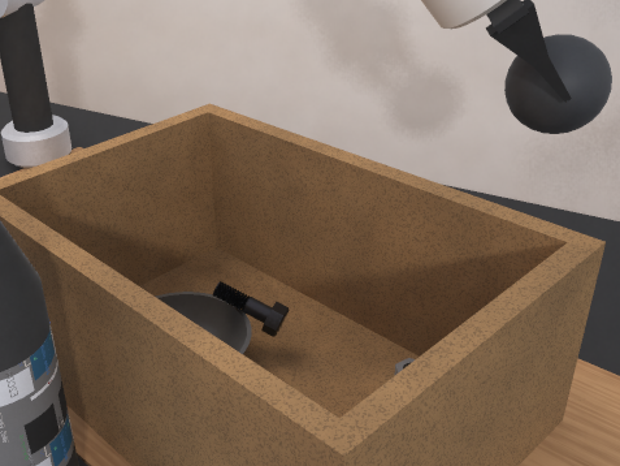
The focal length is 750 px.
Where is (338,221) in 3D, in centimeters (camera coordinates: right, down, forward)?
(1.8, -0.7, 50.0)

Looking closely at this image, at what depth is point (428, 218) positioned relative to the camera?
44.7cm

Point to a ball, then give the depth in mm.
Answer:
[576,77], 503 mm

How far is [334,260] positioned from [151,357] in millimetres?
200

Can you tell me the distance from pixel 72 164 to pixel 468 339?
28.2 cm

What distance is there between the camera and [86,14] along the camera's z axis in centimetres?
114.8

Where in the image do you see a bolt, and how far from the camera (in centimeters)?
[254,307], 48.3 centimeters

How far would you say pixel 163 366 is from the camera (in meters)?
0.338

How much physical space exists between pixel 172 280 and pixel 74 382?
0.153 metres

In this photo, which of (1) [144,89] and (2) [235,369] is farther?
(1) [144,89]

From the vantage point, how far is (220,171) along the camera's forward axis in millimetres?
568

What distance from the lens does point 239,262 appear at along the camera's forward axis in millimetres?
590

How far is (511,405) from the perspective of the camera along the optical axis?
1.239 feet

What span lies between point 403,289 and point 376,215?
0.165 ft

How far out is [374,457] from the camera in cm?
28.4

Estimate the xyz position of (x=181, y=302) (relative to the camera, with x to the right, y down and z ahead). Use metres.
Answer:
(-0.088, 0.048, 0.507)

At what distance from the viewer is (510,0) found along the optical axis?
1.551 feet
